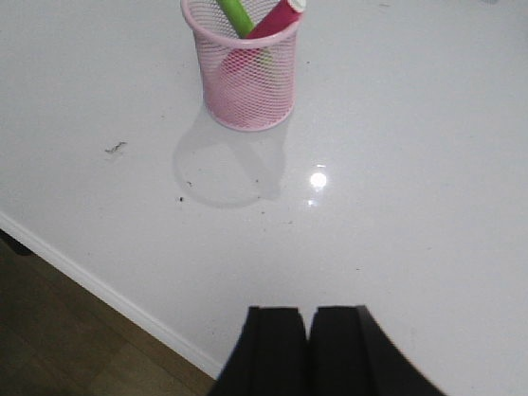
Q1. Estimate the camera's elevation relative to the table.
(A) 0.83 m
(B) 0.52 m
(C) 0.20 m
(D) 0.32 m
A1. (D) 0.32 m

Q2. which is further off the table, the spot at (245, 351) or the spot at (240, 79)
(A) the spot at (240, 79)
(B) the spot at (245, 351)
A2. (B) the spot at (245, 351)

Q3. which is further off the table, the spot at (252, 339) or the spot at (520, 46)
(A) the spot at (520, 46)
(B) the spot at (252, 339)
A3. (B) the spot at (252, 339)

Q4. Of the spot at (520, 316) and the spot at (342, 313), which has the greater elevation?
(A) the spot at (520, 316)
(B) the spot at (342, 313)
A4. (B) the spot at (342, 313)

